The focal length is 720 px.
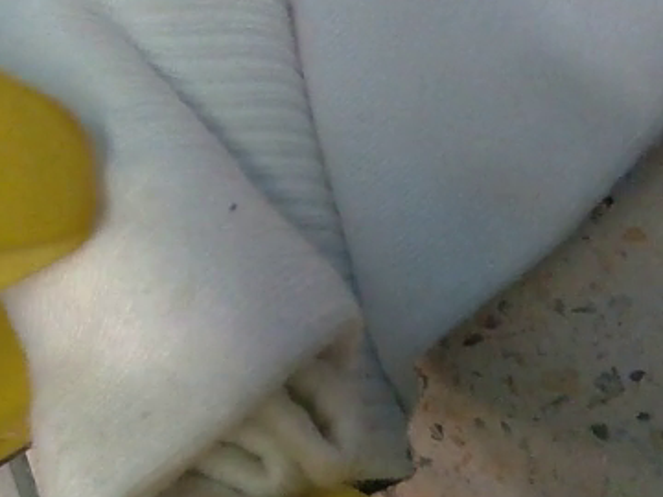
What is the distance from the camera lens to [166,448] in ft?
0.199

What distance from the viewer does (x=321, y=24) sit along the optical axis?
97mm

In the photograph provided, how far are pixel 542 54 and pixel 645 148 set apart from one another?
0.048 ft

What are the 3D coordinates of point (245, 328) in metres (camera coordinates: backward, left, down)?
(-0.065, 0.008, 0.007)

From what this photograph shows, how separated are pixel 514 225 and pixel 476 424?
0.103 feet

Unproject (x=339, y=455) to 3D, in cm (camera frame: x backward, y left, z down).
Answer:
(-7.4, -0.1, 2.1)

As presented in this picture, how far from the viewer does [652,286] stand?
0.084 metres

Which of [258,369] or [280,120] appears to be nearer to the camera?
[258,369]

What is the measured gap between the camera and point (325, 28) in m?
0.097

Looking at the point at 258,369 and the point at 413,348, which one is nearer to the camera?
the point at 258,369

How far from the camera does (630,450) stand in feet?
0.290

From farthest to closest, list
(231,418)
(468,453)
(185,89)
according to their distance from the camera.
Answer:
(468,453), (185,89), (231,418)

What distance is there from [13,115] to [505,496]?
0.260 ft

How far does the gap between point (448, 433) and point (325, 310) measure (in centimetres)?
4.5

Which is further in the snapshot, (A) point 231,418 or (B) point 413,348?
(B) point 413,348

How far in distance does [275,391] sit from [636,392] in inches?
1.79

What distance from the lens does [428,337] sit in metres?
0.091

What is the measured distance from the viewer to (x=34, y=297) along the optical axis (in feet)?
0.224

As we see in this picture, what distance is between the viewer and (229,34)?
9.1 cm

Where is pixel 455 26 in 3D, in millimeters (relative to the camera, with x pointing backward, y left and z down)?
(-87, -15, -26)

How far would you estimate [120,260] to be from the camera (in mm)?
67

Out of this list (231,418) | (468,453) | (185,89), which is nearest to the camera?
(231,418)

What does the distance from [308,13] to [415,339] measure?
46 millimetres
